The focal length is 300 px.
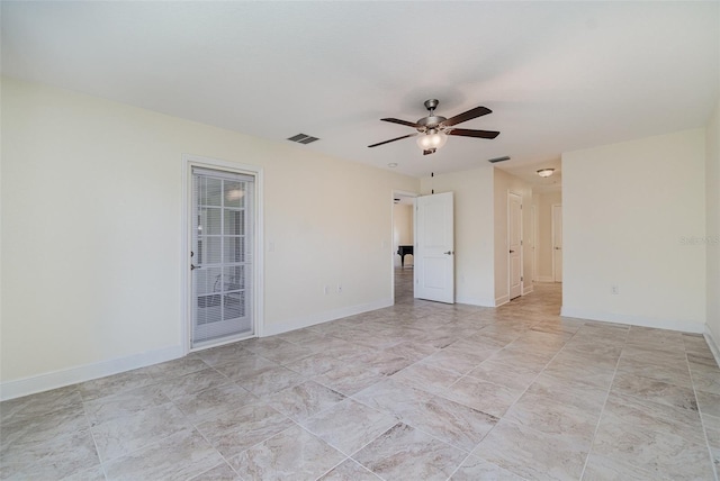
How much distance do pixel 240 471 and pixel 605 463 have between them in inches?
76.8

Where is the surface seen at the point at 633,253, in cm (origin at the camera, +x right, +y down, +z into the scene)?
(381, 18, 420)

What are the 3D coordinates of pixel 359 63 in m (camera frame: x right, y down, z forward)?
(0.00, -1.34, 2.29)

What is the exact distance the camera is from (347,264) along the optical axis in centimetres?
495

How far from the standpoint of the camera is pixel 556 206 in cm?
842

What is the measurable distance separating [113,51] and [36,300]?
6.88 feet

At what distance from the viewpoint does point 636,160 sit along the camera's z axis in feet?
13.6

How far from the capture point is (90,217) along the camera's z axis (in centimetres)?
275

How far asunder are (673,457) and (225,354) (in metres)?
3.58

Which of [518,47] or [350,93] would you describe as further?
[350,93]

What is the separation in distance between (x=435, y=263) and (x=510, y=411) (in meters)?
3.97

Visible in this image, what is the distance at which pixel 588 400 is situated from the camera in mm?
2254

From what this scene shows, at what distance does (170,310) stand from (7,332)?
112 cm

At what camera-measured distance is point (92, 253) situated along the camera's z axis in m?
2.76

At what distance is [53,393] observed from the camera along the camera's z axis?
8.06 feet

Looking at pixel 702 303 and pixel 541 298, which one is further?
pixel 541 298

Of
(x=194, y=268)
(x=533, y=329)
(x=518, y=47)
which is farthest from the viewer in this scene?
(x=533, y=329)

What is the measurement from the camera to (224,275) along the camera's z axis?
12.1ft

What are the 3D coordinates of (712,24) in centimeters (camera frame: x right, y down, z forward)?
(220, -135, 188)

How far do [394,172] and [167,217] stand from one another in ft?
12.8

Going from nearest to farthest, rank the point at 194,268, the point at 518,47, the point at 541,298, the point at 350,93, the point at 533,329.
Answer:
the point at 518,47 → the point at 350,93 → the point at 194,268 → the point at 533,329 → the point at 541,298

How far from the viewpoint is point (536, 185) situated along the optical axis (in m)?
7.43

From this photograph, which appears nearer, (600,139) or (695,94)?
(695,94)
